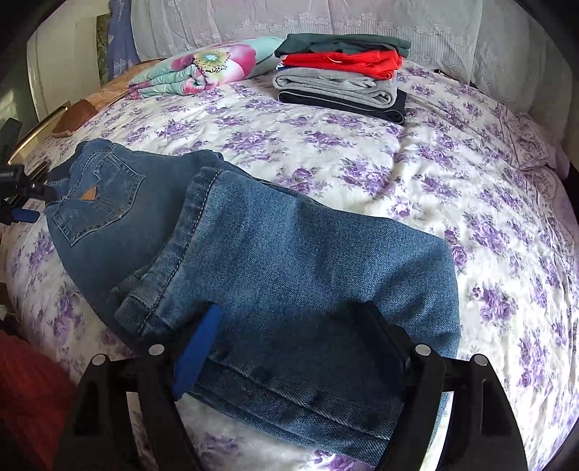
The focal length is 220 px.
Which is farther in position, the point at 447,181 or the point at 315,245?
the point at 447,181

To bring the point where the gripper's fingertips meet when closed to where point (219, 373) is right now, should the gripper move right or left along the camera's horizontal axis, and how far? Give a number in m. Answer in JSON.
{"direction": "left", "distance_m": 0.034}

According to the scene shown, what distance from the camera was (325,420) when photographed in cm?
7.3

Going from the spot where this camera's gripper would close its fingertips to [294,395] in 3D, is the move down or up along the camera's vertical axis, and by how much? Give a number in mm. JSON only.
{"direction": "down", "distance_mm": 26}

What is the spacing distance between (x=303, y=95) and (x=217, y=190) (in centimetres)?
35.3

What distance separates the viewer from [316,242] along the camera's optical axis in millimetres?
119

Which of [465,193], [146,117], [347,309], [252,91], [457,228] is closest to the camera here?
[347,309]

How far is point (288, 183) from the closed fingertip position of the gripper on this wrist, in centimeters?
11.9

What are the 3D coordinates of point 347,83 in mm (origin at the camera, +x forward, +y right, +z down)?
(322, 104, -301)

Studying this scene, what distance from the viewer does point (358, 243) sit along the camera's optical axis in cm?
11.4

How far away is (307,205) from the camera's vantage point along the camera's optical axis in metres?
0.135

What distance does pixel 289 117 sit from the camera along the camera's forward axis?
313mm

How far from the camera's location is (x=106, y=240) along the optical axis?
0.134 m

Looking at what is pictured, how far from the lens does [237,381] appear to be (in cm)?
8.5

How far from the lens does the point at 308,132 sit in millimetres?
270

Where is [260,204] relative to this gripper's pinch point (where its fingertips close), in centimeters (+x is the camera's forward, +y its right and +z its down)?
(0.2, -1.9, -6.2)

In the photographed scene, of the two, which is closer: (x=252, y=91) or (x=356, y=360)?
(x=356, y=360)

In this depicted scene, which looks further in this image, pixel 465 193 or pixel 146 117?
pixel 146 117

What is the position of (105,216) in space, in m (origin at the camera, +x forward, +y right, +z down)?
(0.147, -0.167, -0.027)

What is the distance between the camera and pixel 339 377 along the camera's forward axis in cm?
8.4

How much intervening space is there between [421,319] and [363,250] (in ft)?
0.162

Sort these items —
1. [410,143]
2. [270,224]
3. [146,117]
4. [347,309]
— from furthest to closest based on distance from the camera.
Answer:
[146,117]
[410,143]
[270,224]
[347,309]

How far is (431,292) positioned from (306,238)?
77 millimetres

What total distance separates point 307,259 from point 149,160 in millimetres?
207

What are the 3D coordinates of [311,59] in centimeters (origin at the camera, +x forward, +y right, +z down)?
(30.6, 3.9, -34.9)

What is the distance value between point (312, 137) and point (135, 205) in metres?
0.219

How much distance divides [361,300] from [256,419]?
7.8 cm
